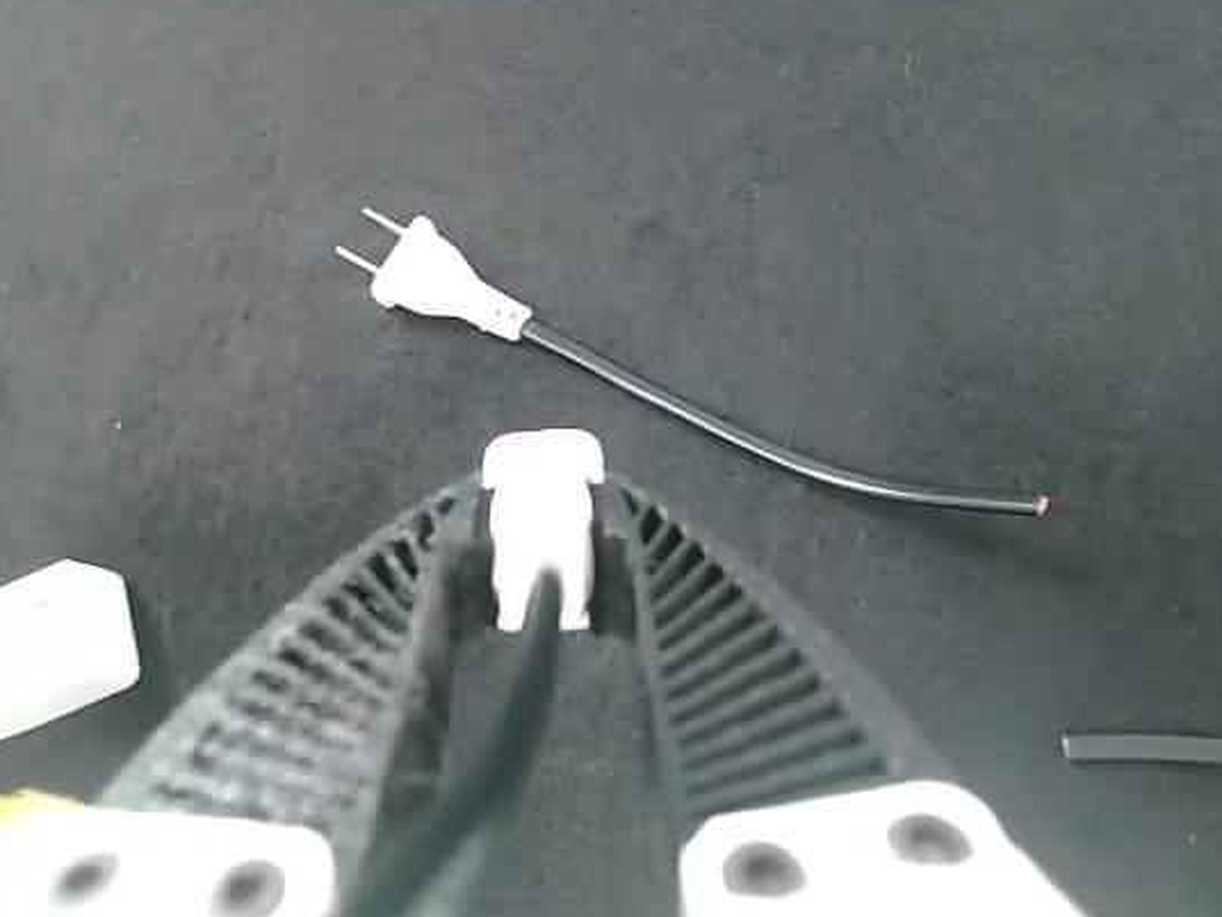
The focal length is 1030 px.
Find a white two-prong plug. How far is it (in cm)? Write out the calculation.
Position in the image: (543, 541)
Opposite edges: (489, 530), (591, 530)
Size in pixels = 591 - 489 = 102 px
Physical size ≈ 1.2 cm
Depth = focal length * physical size / size in pixels = 1030 * 1.2 / 102 = 12.1 cm
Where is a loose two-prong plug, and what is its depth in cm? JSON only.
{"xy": [438, 272], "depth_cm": 26.4}
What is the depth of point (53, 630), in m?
0.24
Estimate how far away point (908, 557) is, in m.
0.23
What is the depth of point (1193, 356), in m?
0.23
